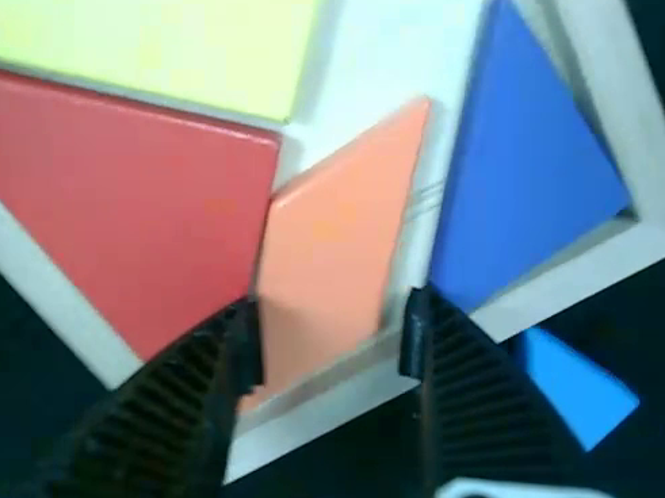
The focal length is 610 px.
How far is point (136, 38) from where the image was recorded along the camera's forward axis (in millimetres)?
104

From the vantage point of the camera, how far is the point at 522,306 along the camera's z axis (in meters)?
0.133

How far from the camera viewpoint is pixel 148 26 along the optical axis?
103mm

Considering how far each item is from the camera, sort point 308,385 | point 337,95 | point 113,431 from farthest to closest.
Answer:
point 308,385 > point 337,95 > point 113,431

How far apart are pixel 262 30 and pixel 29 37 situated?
40 millimetres

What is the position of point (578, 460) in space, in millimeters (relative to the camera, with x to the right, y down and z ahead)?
(33, 29, 87)

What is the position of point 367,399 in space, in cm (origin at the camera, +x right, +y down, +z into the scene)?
(0.8, 3.5, 14.4)

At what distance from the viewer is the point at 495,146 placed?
0.118m

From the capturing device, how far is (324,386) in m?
0.140

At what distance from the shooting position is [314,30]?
0.355 ft

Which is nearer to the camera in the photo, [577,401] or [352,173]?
[352,173]

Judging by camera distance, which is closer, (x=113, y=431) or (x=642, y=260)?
(x=113, y=431)

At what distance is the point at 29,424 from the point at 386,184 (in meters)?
0.097

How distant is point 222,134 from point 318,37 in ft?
0.080

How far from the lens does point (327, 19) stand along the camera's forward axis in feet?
0.353

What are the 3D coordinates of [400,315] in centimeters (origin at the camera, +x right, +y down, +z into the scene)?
(1.5, 1.5, 13.7)

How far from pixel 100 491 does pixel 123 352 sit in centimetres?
5.1

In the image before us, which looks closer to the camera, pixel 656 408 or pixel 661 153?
pixel 661 153

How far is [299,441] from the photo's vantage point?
147mm

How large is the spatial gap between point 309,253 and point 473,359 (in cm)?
3.9

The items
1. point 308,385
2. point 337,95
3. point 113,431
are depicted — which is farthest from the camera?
point 308,385

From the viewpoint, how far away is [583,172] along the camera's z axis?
0.400 feet

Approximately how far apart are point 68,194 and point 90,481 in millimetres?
54
